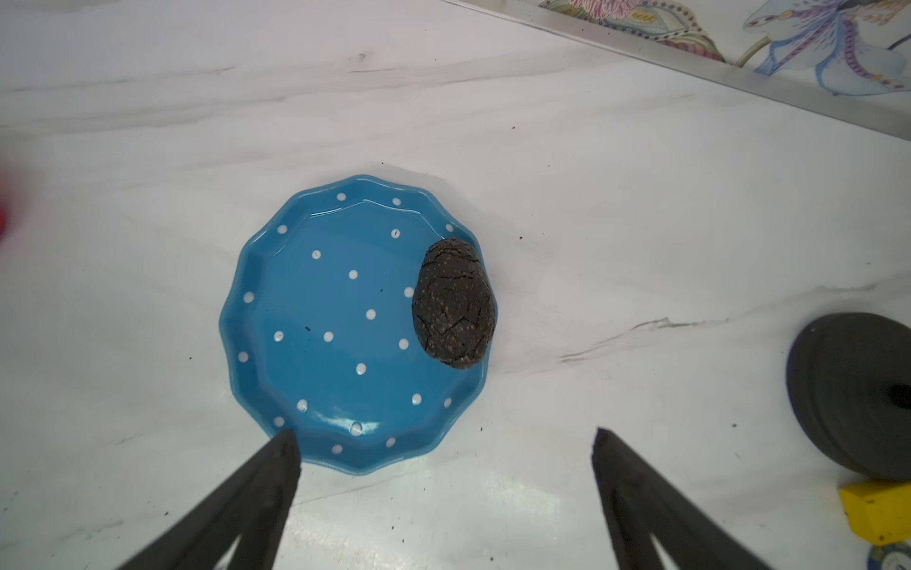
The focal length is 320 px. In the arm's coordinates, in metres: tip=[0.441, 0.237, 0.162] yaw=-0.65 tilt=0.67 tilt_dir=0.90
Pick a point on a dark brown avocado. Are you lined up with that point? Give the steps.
Dark brown avocado: pixel (453, 303)
Going straight down, the gripper lands at: (442, 389)
Gap right in the image ≈ 0.006 m
Gap up in the image ≈ 0.052 m
Image right, in the arm's axes = (cos(yaw), sin(yaw)) = (cos(-0.65), sin(-0.65)) = (0.796, -0.605)
Image up, in the arm's axes = (-sin(yaw), cos(yaw)) = (0.605, 0.796)
Move = gap right × image right + gap up × image up = 0.006 × (0.796, -0.605) + 0.052 × (0.605, 0.796) = (0.036, 0.038) m
New position = tip + move = (0.441, 0.237) + (0.036, 0.038) = (0.477, 0.275) m
Length of the move = √(0.036² + 0.038²) = 0.052 m
Lined up (within 0.02 m)? 0.052 ≥ 0.02, so no
